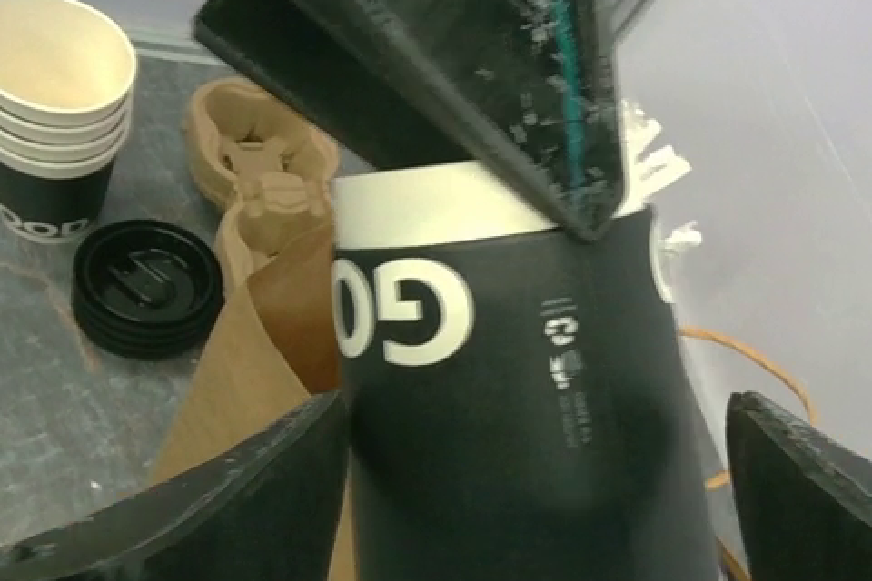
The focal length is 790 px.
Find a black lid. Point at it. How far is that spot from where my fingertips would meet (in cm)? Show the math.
Where the fingertips would meet: at (536, 409), depth: about 15.0 cm
Black lid: at (144, 264), depth: about 53.9 cm
Forward = object depth - fingertip depth = 53.9 - 15.0 = 38.9 cm
Right of the fingertips: about -27.5 cm
Down from the fingertips: about -5.6 cm
Distance = sqrt(forward^2 + right^2 + down^2) = sqrt(38.9^2 + (-27.5)^2 + (-5.6)^2) = 48.0 cm
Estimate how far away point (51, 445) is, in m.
0.493
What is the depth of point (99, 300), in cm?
50.7
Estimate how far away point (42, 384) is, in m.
0.507
